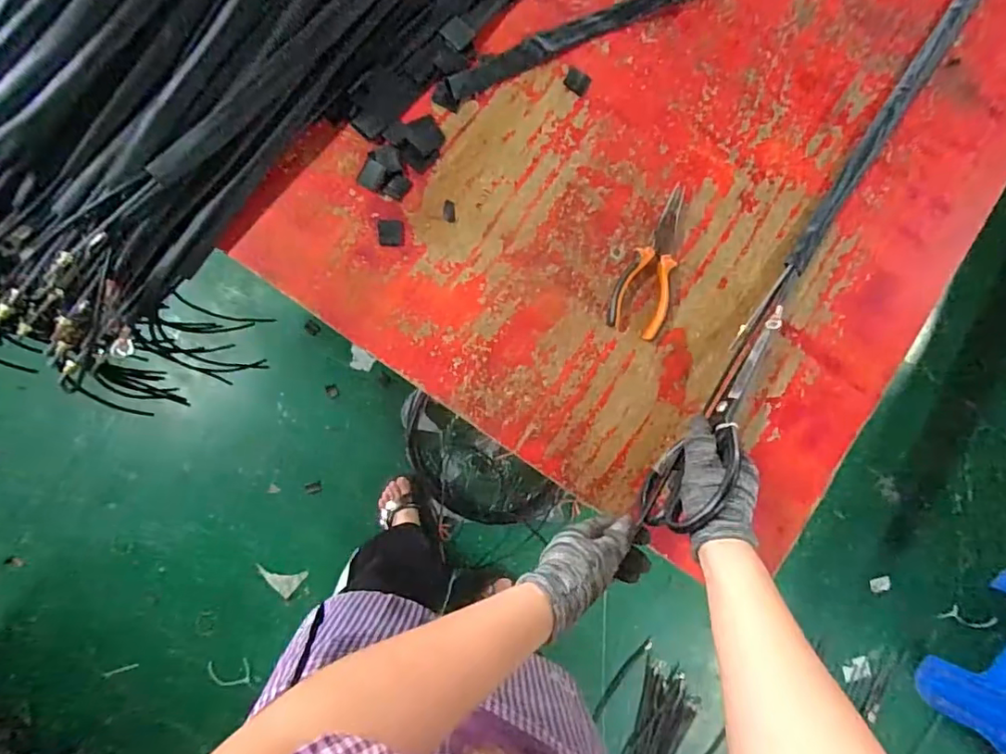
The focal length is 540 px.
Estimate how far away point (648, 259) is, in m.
0.543
